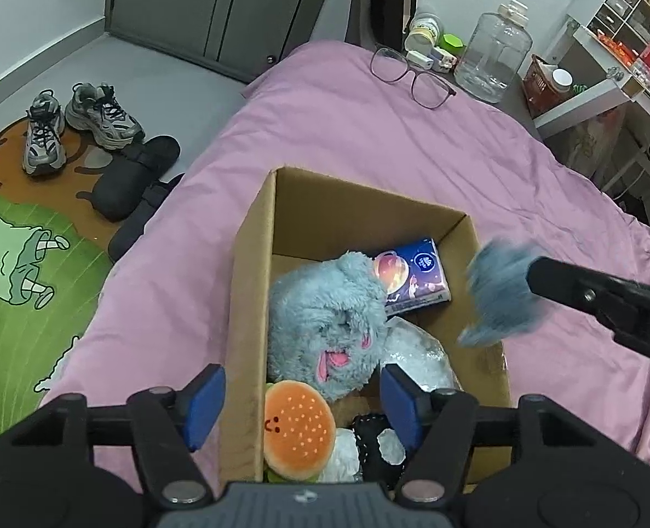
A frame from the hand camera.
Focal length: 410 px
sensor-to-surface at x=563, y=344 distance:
39.1 cm
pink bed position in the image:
x=363, y=129
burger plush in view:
Yep
